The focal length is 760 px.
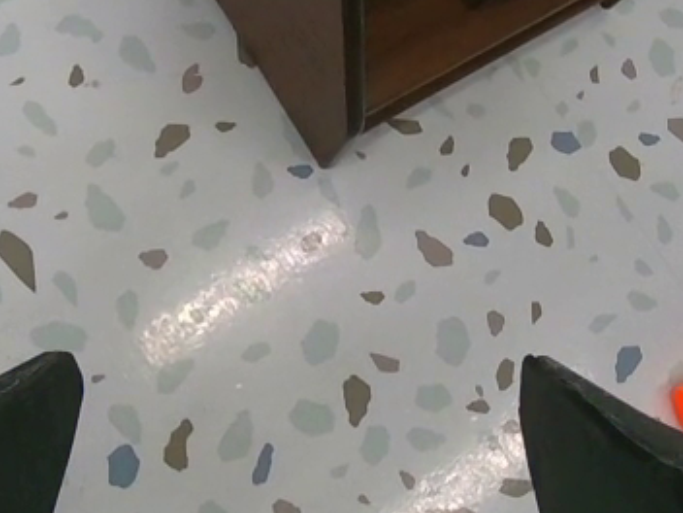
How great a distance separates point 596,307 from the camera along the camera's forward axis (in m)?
0.350

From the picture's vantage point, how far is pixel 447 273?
336 millimetres

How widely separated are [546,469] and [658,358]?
247 millimetres

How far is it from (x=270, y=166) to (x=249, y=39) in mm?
54

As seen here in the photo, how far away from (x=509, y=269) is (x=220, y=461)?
0.152m

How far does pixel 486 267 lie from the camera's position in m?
0.341

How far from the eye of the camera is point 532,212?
1.157 feet

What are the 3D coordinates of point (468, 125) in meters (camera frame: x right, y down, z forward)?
(0.060, -0.062, 0.355)

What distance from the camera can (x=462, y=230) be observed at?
343 millimetres

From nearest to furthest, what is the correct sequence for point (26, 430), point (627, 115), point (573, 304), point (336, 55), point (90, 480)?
point (26, 430), point (336, 55), point (90, 480), point (573, 304), point (627, 115)

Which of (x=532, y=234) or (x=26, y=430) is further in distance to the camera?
(x=532, y=234)

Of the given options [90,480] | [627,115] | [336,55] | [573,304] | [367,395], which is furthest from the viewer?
[627,115]

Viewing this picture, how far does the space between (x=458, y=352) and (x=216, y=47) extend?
0.172 m

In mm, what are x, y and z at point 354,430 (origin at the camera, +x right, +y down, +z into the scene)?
(5, 71, 312)

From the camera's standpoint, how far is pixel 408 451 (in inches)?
12.41

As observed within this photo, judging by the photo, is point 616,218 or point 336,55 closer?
point 336,55

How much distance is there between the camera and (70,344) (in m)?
0.294

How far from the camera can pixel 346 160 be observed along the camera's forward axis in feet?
1.106

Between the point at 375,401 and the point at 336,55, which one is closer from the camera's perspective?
the point at 336,55

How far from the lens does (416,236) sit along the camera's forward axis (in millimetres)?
337

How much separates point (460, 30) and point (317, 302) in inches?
5.04

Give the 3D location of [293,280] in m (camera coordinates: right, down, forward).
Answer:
(-0.020, 0.010, 0.320)

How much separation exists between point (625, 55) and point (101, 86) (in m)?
0.258
